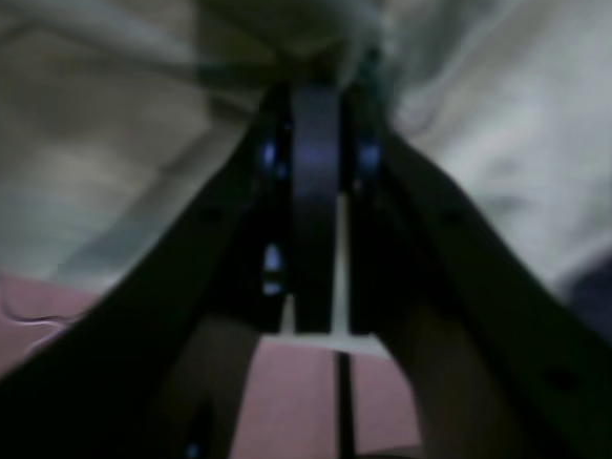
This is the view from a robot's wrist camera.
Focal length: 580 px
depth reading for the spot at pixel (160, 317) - 6.6 centimetres
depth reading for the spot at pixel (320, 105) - 9.5 centimetres
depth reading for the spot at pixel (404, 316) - 8.7 centimetres
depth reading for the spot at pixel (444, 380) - 7.6 centimetres
